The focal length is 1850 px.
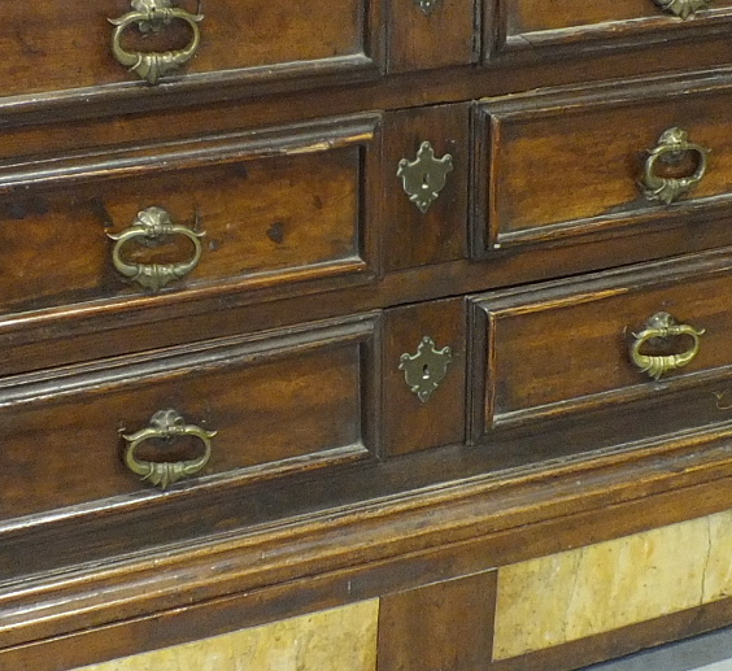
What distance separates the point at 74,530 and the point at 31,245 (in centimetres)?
31

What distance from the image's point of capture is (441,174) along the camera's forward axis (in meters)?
1.92

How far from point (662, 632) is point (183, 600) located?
25.2 inches

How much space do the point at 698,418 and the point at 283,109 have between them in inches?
27.1

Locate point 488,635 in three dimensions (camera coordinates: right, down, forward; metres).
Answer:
(0.14, 0.34, 2.12)

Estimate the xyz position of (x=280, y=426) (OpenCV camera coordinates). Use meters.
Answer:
(-0.09, 0.09, 1.94)

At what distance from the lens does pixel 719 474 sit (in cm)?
218

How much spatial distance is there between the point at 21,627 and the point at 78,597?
64mm

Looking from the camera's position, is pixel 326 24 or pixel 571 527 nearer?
pixel 326 24

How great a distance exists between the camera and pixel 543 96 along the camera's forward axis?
193 cm

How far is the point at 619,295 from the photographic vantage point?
6.79 feet

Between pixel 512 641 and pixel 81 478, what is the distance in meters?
0.57

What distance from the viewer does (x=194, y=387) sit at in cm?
188

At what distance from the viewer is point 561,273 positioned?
2035 mm

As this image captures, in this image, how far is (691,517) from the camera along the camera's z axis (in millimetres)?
2183

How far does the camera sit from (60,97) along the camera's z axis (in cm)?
169

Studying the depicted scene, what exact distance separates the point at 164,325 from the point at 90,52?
30 cm

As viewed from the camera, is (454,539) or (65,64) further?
(454,539)

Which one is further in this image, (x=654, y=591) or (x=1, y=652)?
(x=654, y=591)

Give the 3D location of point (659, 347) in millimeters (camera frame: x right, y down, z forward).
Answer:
(333, 13, 2118)

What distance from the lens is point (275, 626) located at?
1980mm
